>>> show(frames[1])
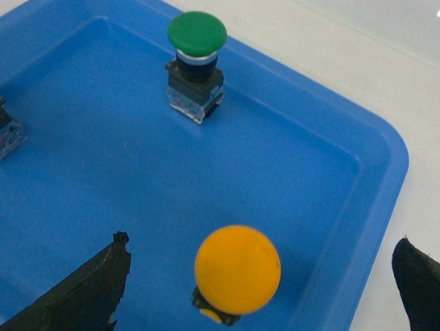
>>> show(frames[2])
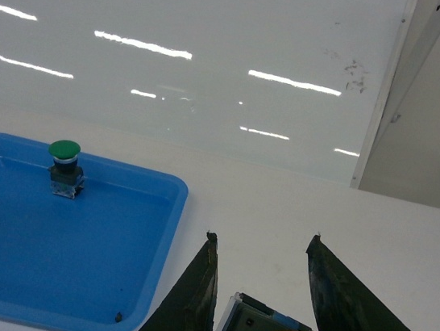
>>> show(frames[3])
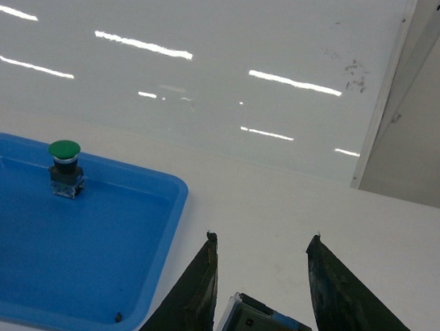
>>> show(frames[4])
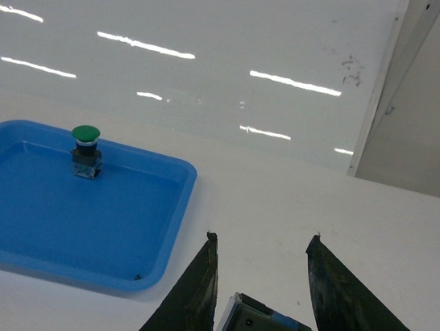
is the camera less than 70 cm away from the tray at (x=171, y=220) Yes
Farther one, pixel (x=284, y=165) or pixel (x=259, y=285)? Pixel (x=284, y=165) is more distant.
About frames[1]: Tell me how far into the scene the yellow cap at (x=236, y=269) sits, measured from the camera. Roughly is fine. Its depth is about 14 cm.
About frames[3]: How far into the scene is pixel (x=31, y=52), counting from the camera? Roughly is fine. 63 cm.
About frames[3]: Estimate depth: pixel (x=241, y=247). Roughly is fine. That's 46 cm.
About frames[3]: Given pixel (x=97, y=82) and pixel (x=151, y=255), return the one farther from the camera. Pixel (x=97, y=82) is more distant.
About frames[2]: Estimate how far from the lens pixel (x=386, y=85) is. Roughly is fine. Roughly 64 cm from the viewpoint.
